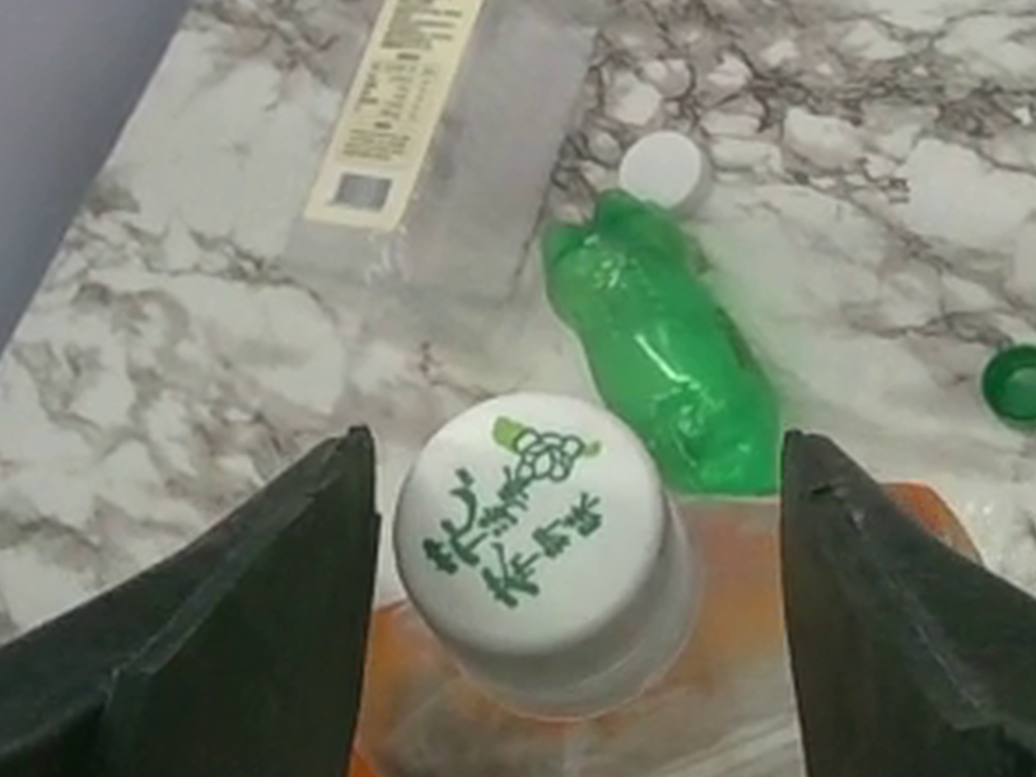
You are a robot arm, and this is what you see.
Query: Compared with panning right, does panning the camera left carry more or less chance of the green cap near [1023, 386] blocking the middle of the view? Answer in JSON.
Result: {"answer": "less"}
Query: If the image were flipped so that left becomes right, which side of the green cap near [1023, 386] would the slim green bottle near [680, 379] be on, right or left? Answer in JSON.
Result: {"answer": "right"}
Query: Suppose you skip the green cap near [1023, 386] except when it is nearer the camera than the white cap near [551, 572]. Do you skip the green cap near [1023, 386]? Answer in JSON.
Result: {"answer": "yes"}
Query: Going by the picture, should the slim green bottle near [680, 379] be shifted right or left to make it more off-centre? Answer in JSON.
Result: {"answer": "right"}
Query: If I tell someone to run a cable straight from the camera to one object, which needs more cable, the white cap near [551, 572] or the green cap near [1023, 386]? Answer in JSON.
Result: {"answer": "the green cap"}
